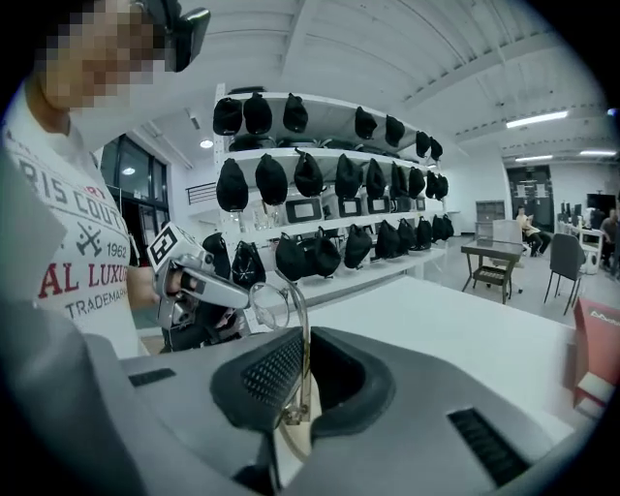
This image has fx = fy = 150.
In this photo, of the spot at (x=195, y=157) and the spot at (x=245, y=262), the one closer to the camera is the spot at (x=245, y=262).
Measured from the camera, the spot at (x=228, y=173) is 521 mm away.
Measured from the camera, the spot at (x=356, y=249) is 780 mm away.
Of the spot at (x=211, y=180) and the spot at (x=196, y=292), the camera is farther from the spot at (x=211, y=180).
The distance between the lens and the spot at (x=185, y=216) is 4165 mm.
